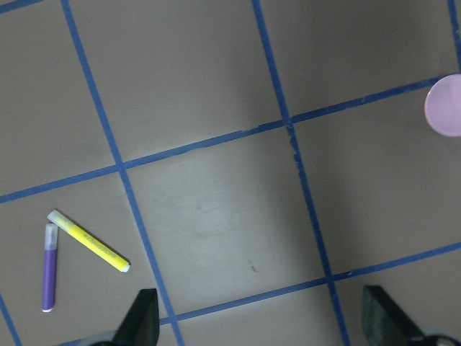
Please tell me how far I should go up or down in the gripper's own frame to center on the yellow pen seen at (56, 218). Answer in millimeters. down: 39
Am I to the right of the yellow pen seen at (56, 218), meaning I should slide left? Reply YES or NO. YES
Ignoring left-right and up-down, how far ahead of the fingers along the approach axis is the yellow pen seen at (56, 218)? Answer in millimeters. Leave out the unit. 305
